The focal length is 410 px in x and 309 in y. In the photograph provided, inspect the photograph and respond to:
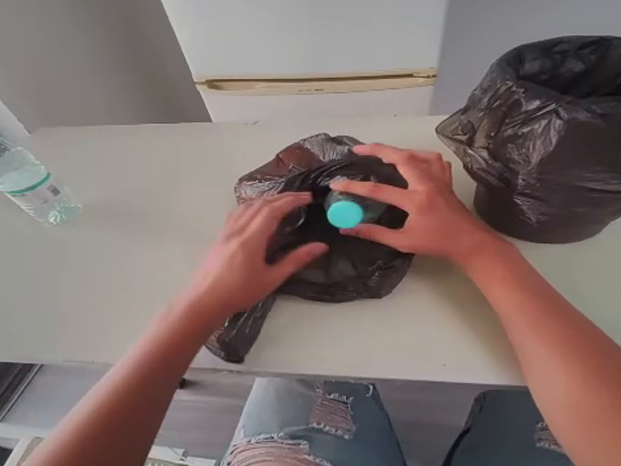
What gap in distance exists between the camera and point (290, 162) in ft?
1.877

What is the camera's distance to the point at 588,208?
1.114 feet

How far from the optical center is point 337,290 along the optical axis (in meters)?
0.432

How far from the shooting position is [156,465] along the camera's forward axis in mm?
752

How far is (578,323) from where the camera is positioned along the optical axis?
0.345 m

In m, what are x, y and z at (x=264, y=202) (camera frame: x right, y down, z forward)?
(-0.041, -0.038, 0.369)

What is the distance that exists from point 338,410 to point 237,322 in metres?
0.237

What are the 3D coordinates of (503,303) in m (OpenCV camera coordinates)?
(0.168, 0.079, 0.365)

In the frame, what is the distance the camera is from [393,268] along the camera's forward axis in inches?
17.00

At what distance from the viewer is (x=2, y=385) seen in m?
1.188

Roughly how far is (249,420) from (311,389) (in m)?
0.093

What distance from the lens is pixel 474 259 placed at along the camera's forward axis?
0.368 m

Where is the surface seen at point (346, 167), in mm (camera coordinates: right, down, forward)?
(42, -100, 457)

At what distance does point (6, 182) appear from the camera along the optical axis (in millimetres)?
558
